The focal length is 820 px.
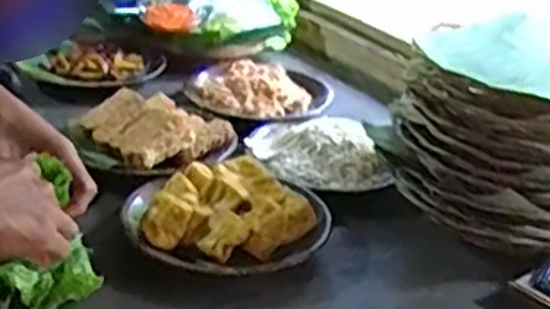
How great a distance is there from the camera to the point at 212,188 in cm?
76.2

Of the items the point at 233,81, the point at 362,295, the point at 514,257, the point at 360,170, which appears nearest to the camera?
the point at 362,295

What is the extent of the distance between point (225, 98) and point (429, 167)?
1.117ft

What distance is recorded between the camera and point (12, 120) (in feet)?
2.199

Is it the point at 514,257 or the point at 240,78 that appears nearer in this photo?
the point at 514,257

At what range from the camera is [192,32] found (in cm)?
110.1

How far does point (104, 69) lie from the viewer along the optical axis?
1.101 meters

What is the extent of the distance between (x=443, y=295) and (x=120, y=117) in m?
0.392

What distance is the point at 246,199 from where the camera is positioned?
29.28 inches

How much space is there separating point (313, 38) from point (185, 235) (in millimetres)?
624

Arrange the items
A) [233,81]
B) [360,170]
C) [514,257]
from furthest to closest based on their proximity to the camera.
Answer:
[233,81], [360,170], [514,257]

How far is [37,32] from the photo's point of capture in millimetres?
711

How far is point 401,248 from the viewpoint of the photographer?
2.532 ft

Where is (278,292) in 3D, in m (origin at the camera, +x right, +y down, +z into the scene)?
(0.003, 0.114, 0.676)

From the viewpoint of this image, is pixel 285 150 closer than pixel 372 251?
No

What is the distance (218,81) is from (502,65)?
0.391 m

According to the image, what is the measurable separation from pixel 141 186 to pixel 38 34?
18.0 centimetres

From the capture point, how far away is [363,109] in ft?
3.483

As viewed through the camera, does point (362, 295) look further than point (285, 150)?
No

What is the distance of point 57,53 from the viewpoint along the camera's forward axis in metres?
1.112

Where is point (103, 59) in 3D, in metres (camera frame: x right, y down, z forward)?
(-0.228, -0.126, 1.103)

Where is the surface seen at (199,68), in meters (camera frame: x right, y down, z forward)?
(-0.100, -0.114, 1.097)

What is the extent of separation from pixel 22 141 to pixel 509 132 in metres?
0.406
